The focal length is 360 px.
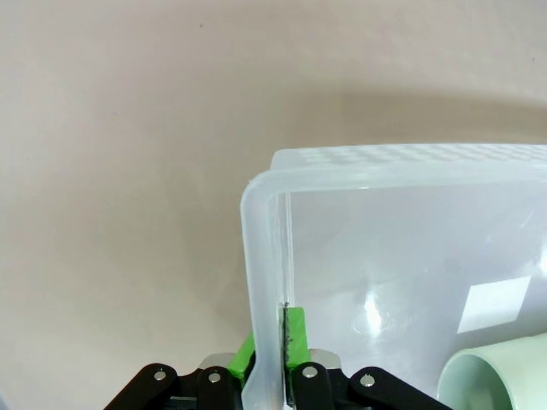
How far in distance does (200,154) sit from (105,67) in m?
0.076

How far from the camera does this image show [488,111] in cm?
16.8

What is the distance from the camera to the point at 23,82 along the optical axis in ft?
0.616

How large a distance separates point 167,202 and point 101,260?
0.071 meters

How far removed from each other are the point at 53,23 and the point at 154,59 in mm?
76

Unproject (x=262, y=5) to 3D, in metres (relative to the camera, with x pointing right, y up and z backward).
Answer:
(-0.005, 0.099, -0.163)

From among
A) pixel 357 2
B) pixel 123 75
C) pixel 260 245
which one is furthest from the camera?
pixel 123 75

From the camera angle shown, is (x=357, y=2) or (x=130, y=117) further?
(x=130, y=117)

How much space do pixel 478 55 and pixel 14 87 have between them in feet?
0.912

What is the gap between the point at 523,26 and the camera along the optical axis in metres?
0.148

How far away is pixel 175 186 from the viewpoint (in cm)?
20.3

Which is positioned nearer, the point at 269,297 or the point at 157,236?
the point at 269,297

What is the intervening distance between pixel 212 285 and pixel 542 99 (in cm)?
23.0

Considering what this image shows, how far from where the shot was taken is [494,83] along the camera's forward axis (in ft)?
0.534

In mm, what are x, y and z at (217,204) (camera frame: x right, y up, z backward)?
(-31, 0, -204)

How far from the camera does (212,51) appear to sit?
0.571 ft

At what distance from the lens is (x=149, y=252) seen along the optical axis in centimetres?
22.1

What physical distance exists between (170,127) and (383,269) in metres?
0.139

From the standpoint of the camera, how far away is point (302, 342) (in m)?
0.116

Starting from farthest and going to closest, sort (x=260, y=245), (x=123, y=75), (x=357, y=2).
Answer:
(x=123, y=75) > (x=357, y=2) > (x=260, y=245)

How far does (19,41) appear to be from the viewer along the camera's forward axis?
0.177 meters

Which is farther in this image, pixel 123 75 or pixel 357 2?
pixel 123 75

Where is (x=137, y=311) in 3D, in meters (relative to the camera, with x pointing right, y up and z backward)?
(-0.097, -0.075, -0.240)
